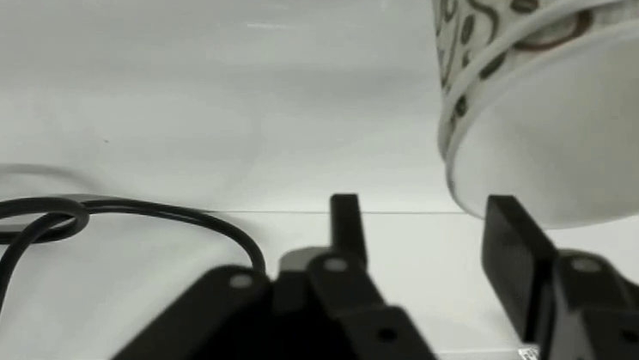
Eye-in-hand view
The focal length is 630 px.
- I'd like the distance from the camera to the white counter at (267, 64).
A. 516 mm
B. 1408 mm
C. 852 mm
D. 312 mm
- D. 312 mm
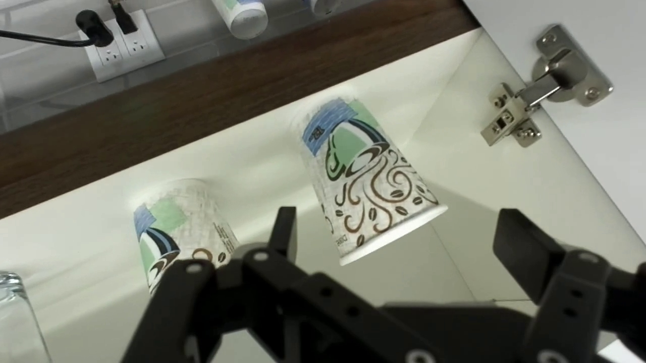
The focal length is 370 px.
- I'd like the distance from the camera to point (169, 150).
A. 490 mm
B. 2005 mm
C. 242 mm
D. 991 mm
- C. 242 mm
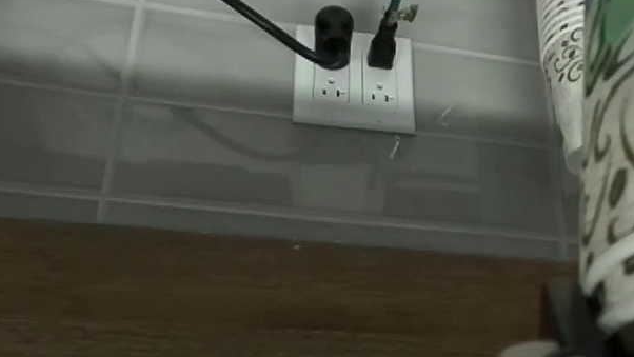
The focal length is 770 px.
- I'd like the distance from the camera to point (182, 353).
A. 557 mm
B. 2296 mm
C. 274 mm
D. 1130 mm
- C. 274 mm
